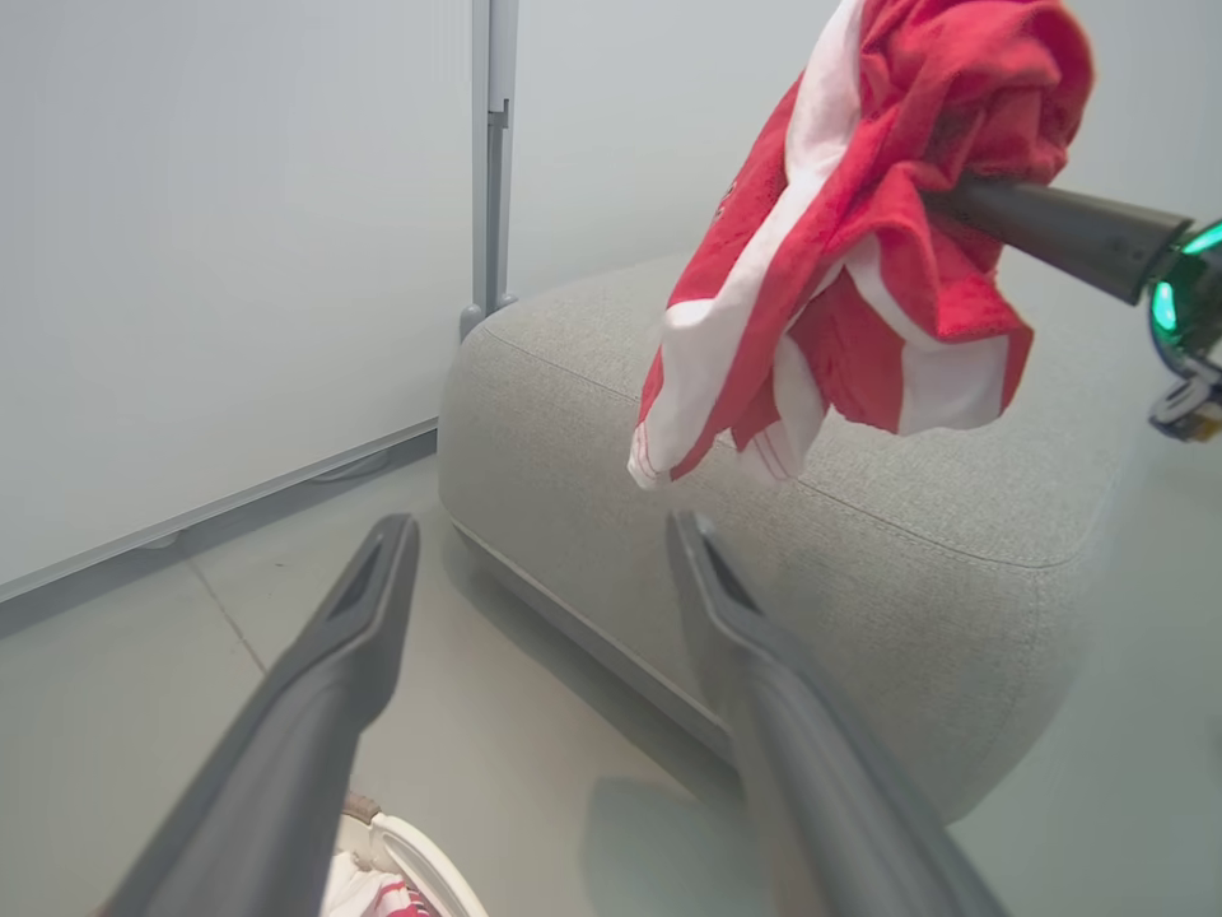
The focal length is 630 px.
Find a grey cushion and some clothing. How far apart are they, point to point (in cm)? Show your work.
Grey cushion: at (918, 555), depth ≈ 35.7 cm
Clothing: at (839, 310), depth ≈ 20.5 cm
Offset across the image ≈ 16.0 cm
Depth offset = 35.7 - 20.5 = 15.2 cm
Distance = sqrt(offset across the image^2 + depth offset^2) = sqrt(16.0^2 + 15.2^2) = 22.1 cm
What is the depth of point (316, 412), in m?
0.815
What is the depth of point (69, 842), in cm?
48.6
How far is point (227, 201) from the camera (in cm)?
61.9
